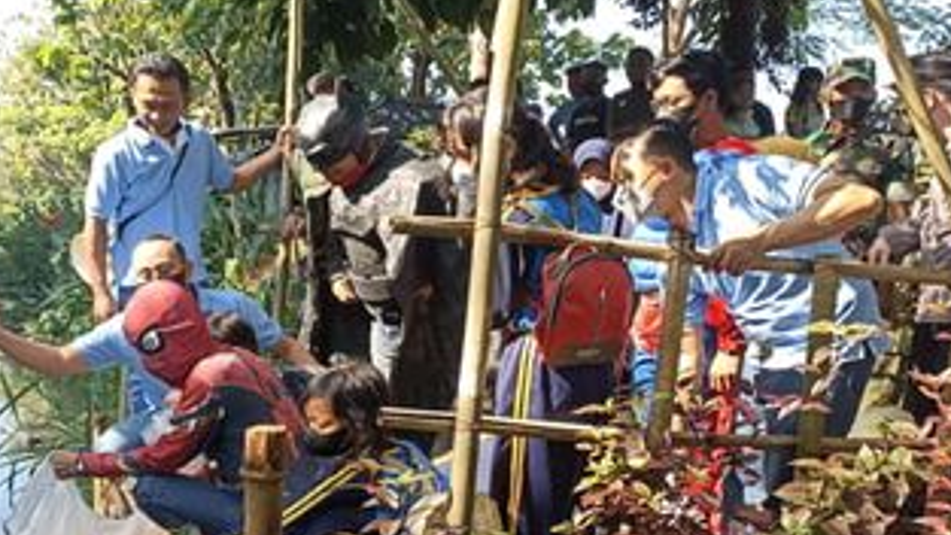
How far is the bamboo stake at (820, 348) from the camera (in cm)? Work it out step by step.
Opposite edges: (827, 264), (810, 455)
Real size ≈ 38.3 cm
Apparent size = √((827 - 810)² + (455 - 264)²) = 192 px
Focal length ≈ 1420 px
Depth = focal length × real size / apparent size = 1420 × 38.3 / 192 = 283.3 cm
